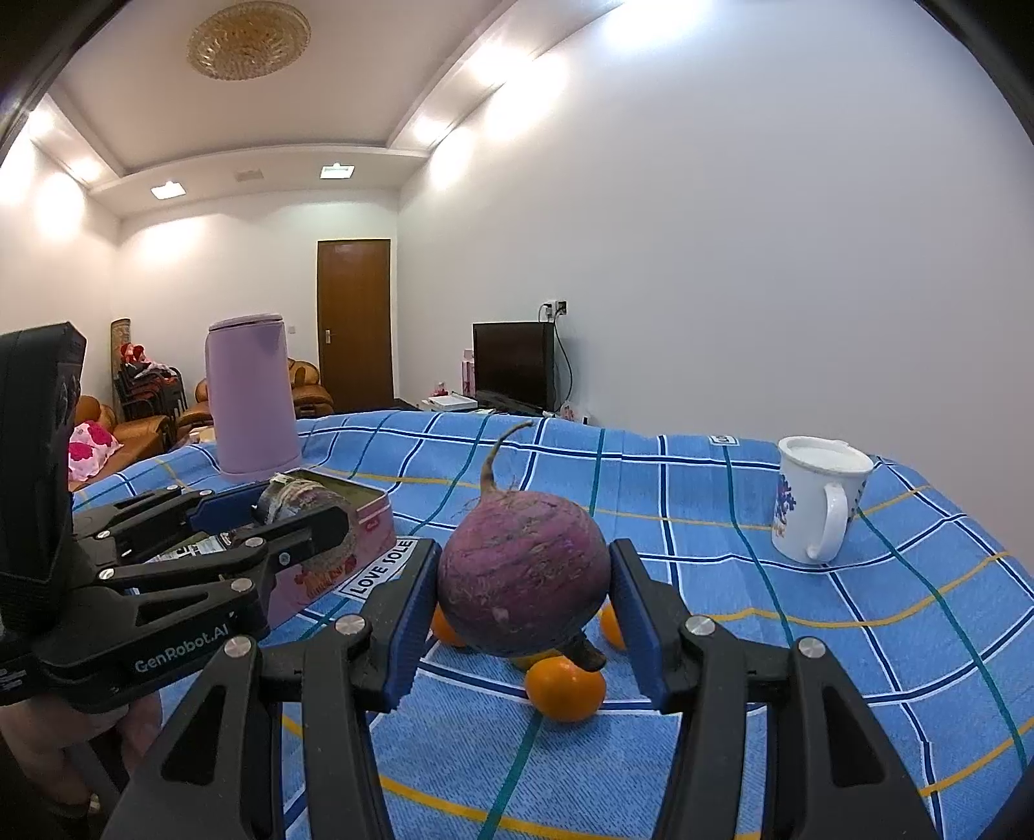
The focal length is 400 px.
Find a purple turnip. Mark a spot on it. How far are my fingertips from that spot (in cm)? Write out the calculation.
Where the fingertips would meet: pixel (524, 554), depth ≈ 12.9 cm
Purple turnip: pixel (525, 564), depth ≈ 9.2 cm
Ahead = object depth - fingertip depth = 9.2 - 12.9 = -3.7 cm
Right of the fingertips ≈ 0.0 cm
Down from the fingertips ≈ -0.8 cm
Distance = sqrt(ahead^2 + right^2 + down^2) = sqrt((-3.7)^2 + 0.0^2 + (-0.8)^2) = 3.8 cm
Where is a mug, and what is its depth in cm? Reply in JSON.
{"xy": [824, 473], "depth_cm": 25.0}
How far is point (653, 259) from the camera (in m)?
1.40
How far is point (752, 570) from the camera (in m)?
0.27
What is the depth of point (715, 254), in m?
1.17
